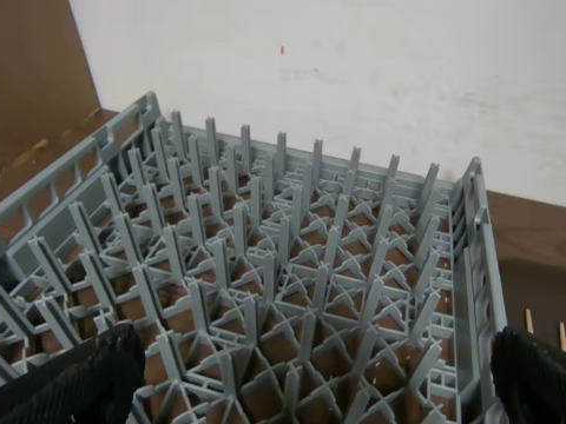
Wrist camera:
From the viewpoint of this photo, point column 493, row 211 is 56.8 centimeters away.
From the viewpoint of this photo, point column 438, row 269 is 45.8 centimeters away.
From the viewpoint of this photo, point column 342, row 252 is 47.1 centimeters away.
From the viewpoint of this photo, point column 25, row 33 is 57.2 centimeters away.
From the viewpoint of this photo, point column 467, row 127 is 55.1 centimeters away.
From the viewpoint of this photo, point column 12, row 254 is 41.1 centimeters away.
